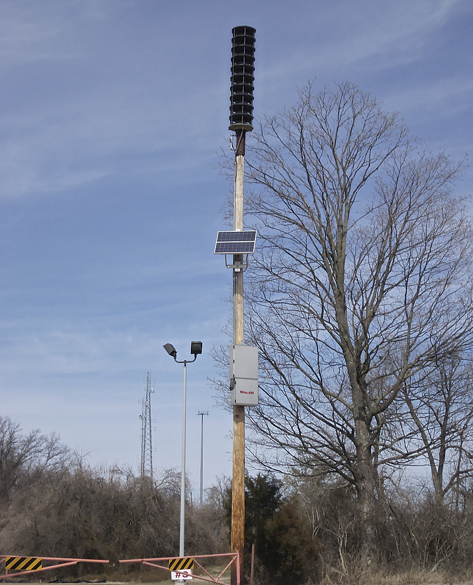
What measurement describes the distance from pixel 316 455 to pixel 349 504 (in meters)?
2.79

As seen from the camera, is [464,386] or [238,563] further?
[464,386]

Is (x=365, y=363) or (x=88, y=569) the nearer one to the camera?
(x=365, y=363)

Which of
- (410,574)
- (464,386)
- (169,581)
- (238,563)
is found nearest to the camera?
(238,563)

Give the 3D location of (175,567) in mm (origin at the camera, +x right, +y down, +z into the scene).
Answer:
(-1165, 5230, 11648)

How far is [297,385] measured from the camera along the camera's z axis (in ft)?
58.4

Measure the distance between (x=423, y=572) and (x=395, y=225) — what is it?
988cm

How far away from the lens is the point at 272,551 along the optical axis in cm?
1827

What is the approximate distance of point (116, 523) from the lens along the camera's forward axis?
1102 inches

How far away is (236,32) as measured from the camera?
51.0 ft

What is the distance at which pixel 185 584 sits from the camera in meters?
15.8

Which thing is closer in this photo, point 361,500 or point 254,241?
point 254,241

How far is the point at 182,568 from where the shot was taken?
11711 millimetres

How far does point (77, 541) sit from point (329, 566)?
14.0 metres

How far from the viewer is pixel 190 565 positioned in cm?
1212

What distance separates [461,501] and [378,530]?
3.53m

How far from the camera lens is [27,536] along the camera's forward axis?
27.0 m

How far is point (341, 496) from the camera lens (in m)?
20.0

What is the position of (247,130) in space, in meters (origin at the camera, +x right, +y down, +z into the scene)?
(0.27, -4.07, 15.39)

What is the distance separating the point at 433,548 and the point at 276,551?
15.7 feet

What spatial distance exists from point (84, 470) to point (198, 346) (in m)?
14.3

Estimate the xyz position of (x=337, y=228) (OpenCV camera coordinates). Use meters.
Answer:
(3.26, -2.05, 19.70)

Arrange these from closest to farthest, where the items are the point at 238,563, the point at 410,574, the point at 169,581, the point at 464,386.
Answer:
1. the point at 238,563
2. the point at 410,574
3. the point at 464,386
4. the point at 169,581
